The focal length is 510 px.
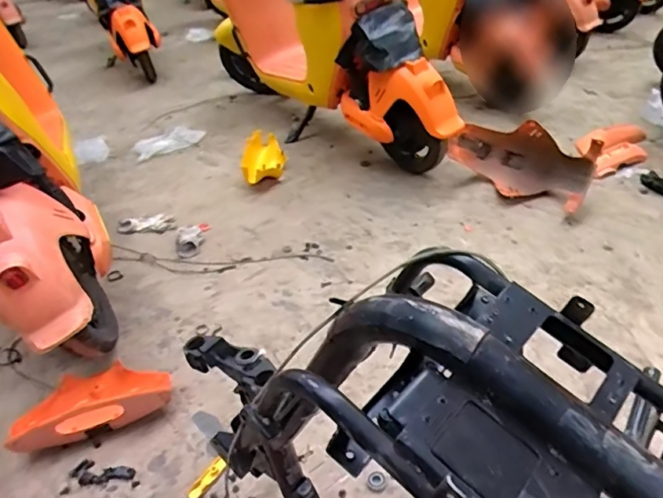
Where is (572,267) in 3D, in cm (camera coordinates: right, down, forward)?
(62.4, 4.8, 132.9)

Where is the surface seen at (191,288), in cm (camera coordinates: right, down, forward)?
(-36.1, 10.2, 132.5)

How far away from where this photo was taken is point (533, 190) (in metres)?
1.67

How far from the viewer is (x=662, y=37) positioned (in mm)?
2202

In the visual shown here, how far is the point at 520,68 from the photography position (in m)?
2.09

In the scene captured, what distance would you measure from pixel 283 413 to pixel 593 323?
32.93 inches

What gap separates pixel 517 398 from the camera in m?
0.37

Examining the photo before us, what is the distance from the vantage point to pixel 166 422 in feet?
3.30

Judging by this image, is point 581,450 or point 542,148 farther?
point 542,148

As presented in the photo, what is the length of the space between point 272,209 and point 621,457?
1.36m

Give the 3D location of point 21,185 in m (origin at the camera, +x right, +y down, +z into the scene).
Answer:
(-0.566, -0.115, 0.936)

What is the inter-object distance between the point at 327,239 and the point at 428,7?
1.29 m

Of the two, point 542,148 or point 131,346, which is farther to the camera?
point 542,148

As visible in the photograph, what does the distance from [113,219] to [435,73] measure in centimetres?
106.9

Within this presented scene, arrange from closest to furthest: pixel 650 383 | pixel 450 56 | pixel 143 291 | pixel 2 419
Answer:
pixel 650 383
pixel 2 419
pixel 143 291
pixel 450 56

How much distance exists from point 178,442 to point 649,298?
109.4 centimetres

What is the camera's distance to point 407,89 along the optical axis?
60.89 inches

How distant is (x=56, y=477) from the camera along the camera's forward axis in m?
0.92

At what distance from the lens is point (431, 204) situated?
1630mm

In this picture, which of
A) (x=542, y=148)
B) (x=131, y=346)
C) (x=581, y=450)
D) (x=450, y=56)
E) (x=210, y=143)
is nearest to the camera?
(x=581, y=450)

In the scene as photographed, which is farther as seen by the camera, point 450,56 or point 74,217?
point 450,56

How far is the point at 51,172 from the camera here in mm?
1036

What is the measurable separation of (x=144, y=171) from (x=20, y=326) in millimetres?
947
